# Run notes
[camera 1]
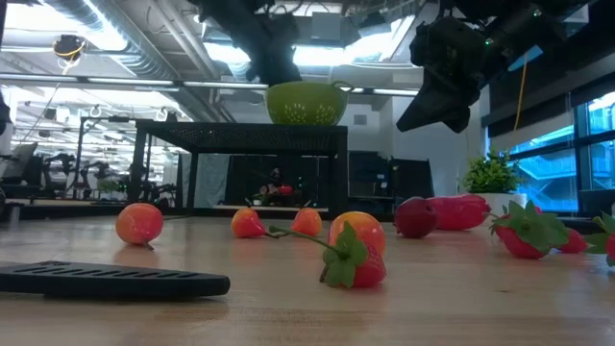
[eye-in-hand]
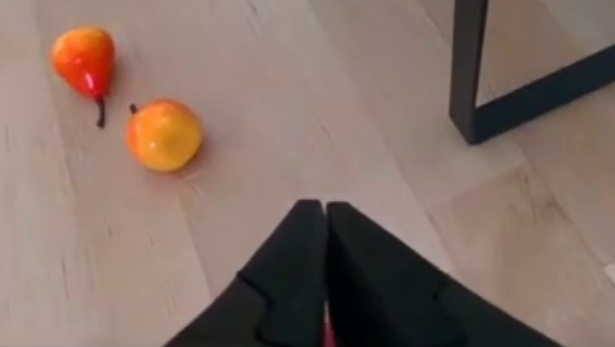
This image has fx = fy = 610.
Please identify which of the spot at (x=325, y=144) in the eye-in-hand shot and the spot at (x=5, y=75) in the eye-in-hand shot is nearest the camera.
the spot at (x=325, y=144) in the eye-in-hand shot
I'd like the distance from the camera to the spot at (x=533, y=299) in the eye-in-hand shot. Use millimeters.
about 231 millimetres
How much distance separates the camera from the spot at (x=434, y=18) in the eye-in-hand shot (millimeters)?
about 288 millimetres
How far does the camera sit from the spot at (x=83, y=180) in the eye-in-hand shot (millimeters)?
about 280 millimetres
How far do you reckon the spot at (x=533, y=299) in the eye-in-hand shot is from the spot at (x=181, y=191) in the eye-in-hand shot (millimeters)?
about 149 millimetres
